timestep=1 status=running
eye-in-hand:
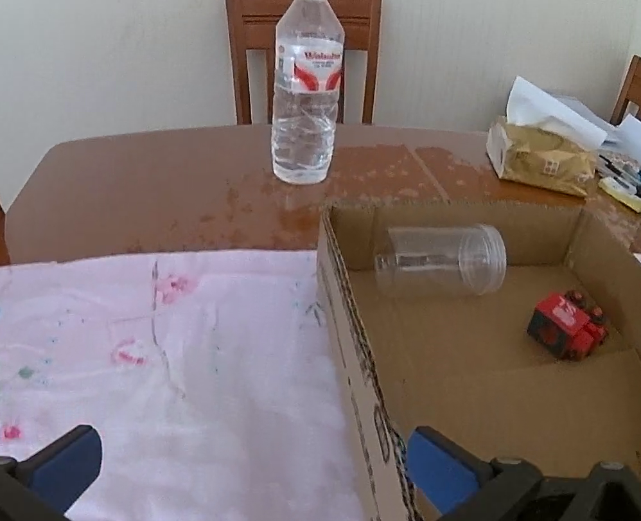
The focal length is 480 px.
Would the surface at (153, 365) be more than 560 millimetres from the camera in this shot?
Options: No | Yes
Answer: No
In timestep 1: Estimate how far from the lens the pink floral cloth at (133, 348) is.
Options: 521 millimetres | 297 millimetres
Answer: 297 millimetres
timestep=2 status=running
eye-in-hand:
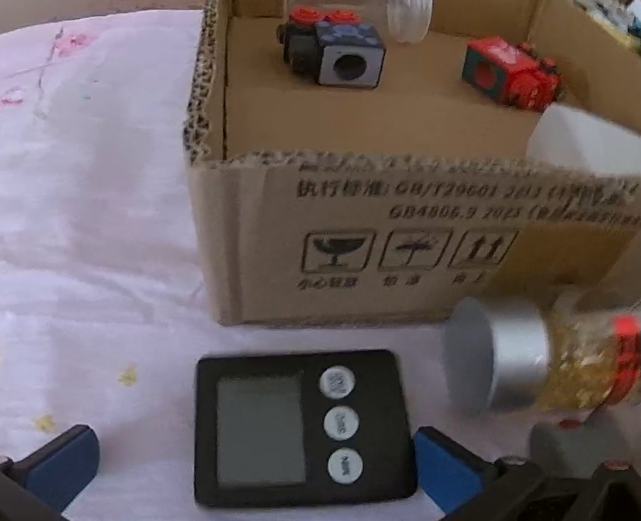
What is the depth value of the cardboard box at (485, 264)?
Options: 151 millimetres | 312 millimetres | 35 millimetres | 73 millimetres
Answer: 151 millimetres
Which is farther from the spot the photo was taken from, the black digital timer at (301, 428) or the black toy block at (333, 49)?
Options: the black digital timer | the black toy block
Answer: the black toy block
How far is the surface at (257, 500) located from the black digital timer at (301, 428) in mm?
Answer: 26 millimetres
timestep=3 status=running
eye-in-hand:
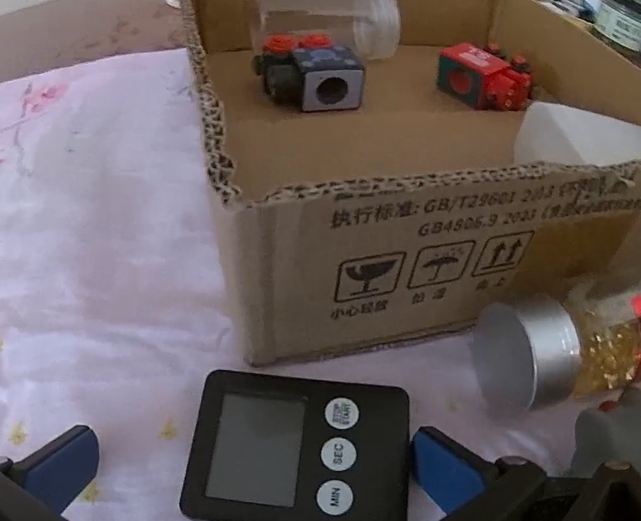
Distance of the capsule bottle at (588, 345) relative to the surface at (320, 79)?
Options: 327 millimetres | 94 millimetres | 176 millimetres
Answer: 176 millimetres
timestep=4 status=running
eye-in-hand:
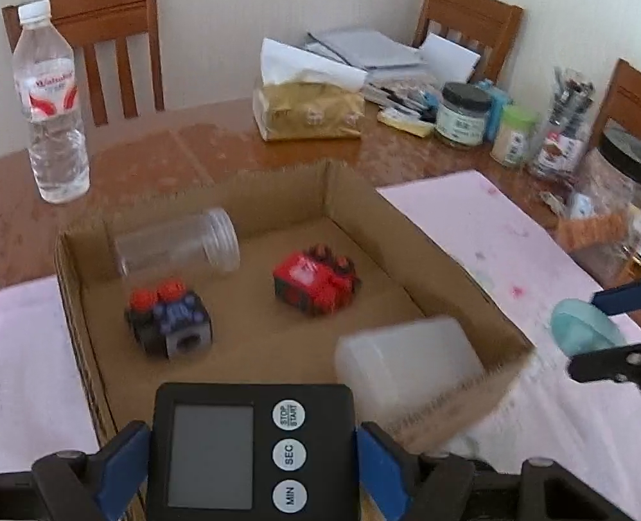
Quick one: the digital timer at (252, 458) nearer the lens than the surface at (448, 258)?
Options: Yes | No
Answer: Yes
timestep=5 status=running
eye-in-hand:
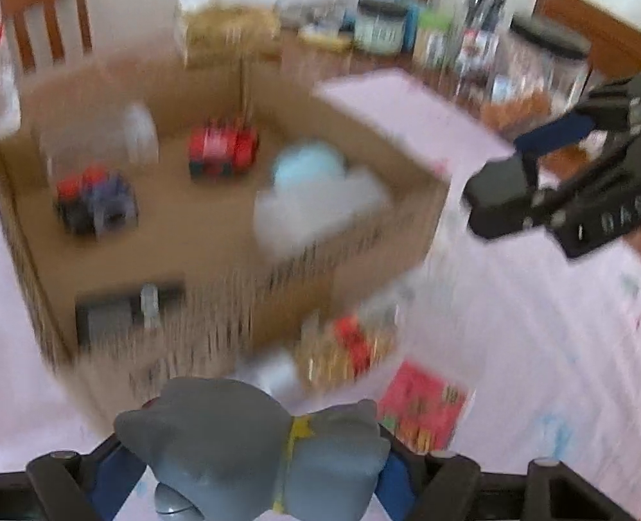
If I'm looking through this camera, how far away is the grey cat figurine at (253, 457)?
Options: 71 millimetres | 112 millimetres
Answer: 112 millimetres
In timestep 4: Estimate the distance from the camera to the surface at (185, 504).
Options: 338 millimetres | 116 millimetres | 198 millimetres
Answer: 116 millimetres
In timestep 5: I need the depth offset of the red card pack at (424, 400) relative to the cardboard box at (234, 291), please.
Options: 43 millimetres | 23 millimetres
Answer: 43 millimetres
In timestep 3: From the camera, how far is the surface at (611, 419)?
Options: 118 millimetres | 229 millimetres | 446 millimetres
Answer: 118 millimetres
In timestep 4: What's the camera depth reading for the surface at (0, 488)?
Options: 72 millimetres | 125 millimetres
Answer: 72 millimetres
